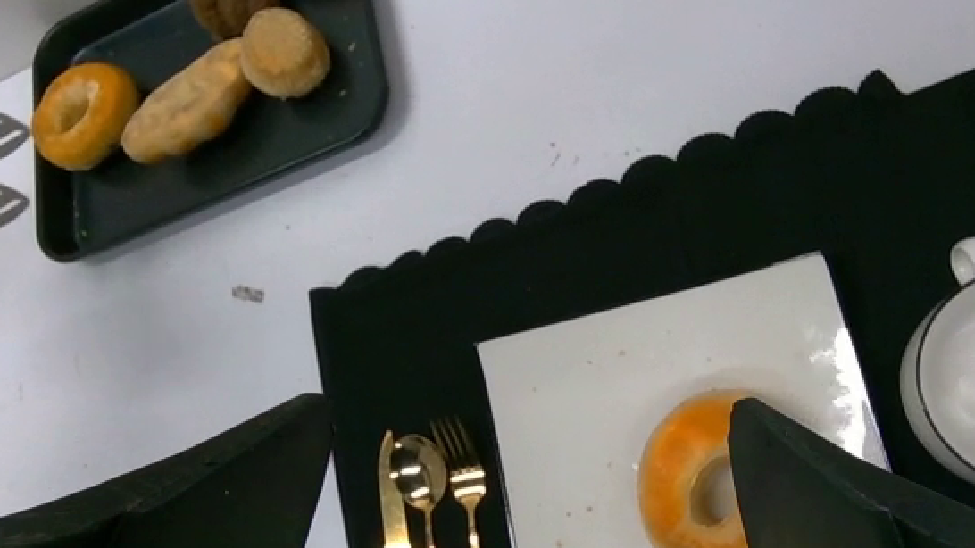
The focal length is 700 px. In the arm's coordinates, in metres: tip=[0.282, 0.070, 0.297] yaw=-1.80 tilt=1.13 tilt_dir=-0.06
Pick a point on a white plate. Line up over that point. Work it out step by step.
White plate: at (583, 390)
Spot straight below the gripper: (695, 457)
Gap right in the image ≈ -0.069 m
Gap up in the image ≈ 0.042 m
Image right, in the arm's axes = (cos(yaw), sin(yaw)) = (cos(-1.80), sin(-1.80)) = (-0.227, -0.974)
Image up, in the arm's axes = (-sin(yaw), cos(yaw)) = (0.974, -0.227)
Move = gap right * image right + gap up * image up = -0.069 * (-0.227, -0.974) + 0.042 * (0.974, -0.227) = (0.057, 0.058) m
New position = tip + move = (0.282, 0.070) + (0.057, 0.058) = (0.339, 0.128) m
Distance to move = sqrt(0.057^2 + 0.058^2) = 0.081 m
Lined up to begin with (within 0.02 m)? 0.081 >= 0.02, so no
